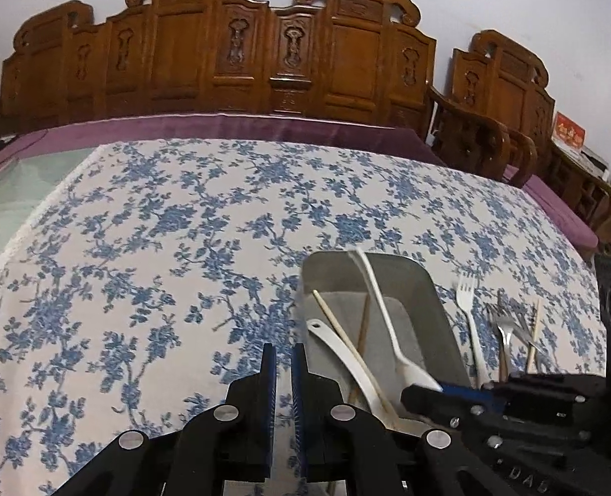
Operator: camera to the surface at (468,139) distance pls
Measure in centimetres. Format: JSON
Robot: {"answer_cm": 86.6}
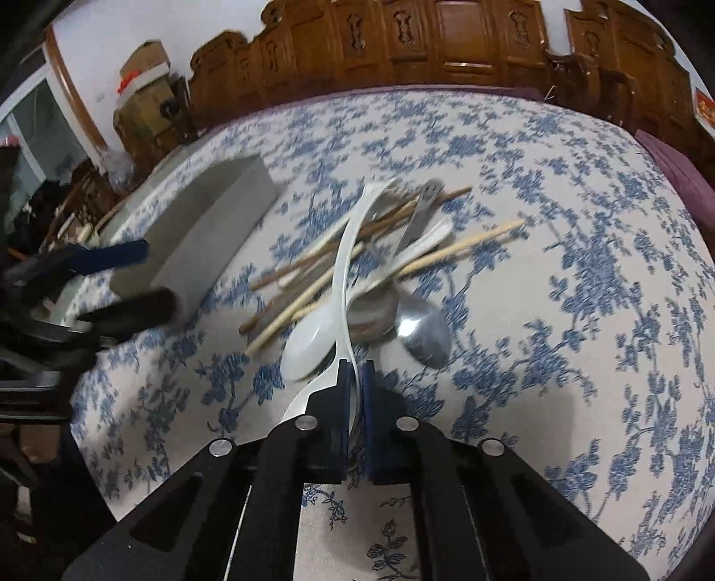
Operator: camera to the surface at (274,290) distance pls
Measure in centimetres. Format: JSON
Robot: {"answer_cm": 21.0}
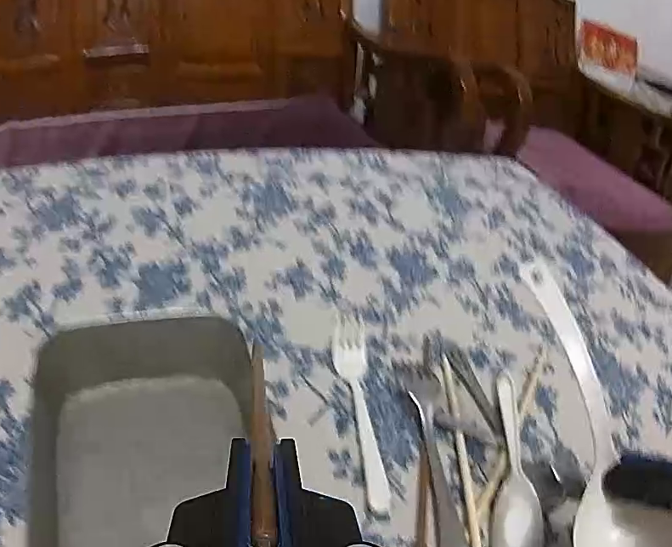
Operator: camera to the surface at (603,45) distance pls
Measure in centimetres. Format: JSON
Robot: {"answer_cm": 153.6}
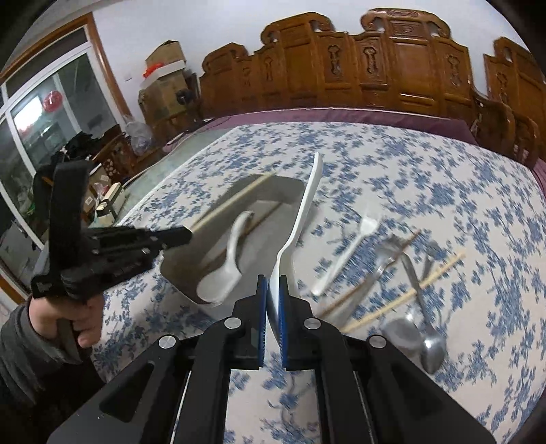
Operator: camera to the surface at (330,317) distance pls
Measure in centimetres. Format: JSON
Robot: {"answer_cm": 19.7}
